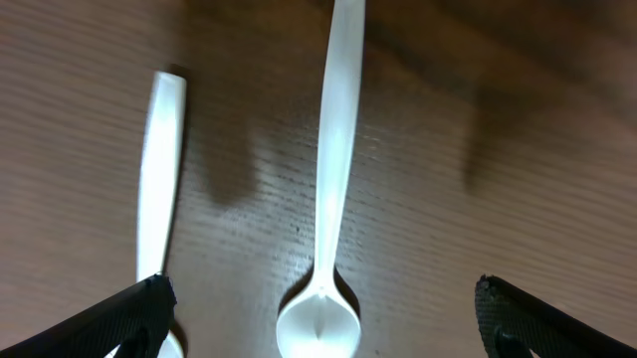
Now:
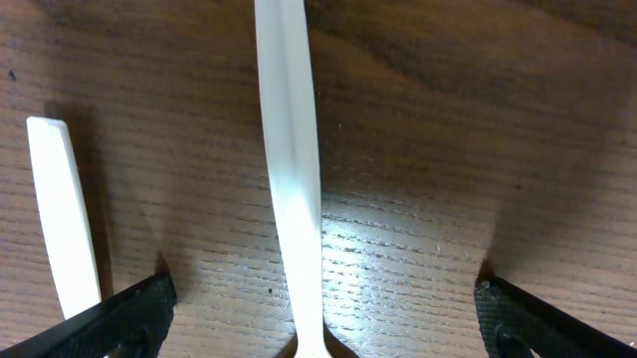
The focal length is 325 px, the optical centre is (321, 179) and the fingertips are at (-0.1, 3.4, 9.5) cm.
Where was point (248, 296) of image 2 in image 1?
[280, 232]
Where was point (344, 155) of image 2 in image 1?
[372, 128]
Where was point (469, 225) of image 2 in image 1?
[452, 193]
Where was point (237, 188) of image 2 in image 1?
[290, 144]
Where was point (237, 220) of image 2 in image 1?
[285, 169]
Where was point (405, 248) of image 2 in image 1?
[404, 205]
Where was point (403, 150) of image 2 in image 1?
[412, 130]
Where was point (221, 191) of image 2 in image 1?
[278, 145]
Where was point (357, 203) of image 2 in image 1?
[374, 166]
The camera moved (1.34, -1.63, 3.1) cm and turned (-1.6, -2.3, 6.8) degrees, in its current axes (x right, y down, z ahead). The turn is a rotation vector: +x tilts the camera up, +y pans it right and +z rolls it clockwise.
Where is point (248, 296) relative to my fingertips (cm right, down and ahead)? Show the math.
In image 1: (280, 232)
Lens distortion: small
With the camera's turn undone = (280, 232) rotated by (1.6, 2.3, -6.8) degrees = (299, 226)
Shift in y = 226 − 296 = -70 px
Pixels from centre = 226 − 179 = 47 px
Depth = (focal length × move down − pixels from centre × move ahead) / shift = (325 × (-1.63) − 47 × 3.1) / (-70) = (-529.75 − 145.7) / (-70) = -675.45 / (-70) = 9.6 cm
Right of the camera = (x − centre x) × depth / focal length = (248 − 321) × 9.6 / 325 = -2.2 cm
Down from the camera = (y − centre y) × depth / focal length = (296 − 179) × 9.6 / 325 = 3.5 cm
Offset = (right, down, depth) − fingertips = (-2.2, 3.5, 9.6) − (-0.1, 3.4, 9.5) = (-2.1, 0.1, 0.1) cm
If I closed now, would that point be between the fingertips? maybe
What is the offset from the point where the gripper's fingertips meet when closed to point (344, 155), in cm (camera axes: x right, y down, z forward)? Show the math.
In image 1: (372, 128)
Lens distortion: small
With the camera's turn undone = (372, 128) rotated by (1.6, 2.3, -6.8) degrees = (379, 112)
Shift in y = 112 − 155 = -43 px
Pixels from centre = 112 − 179 = -67 px
Depth = (focal length × move down − pixels from centre × move ahead) / shift = (325 × (-1.63) − (-67) × 3.1) / (-43) = (-529.75 − (-207.7)) / (-43) = -322.05 / (-43) = 7.5 cm
Right of the camera = (x − centre x) × depth / focal length = (344 − 321) × 7.5 / 325 = 0.5 cm
Down from the camera = (y − centre y) × depth / focal length = (155 − 179) × 7.5 / 325 = -0.6 cm
Offset = (right, down, depth) − fingertips = (0.5, -0.6, 7.5) − (-0.1, 3.4, 9.5) = (0.6, -4.0, -2.0) cm
If I closed now, would that point be between the fingertips? no
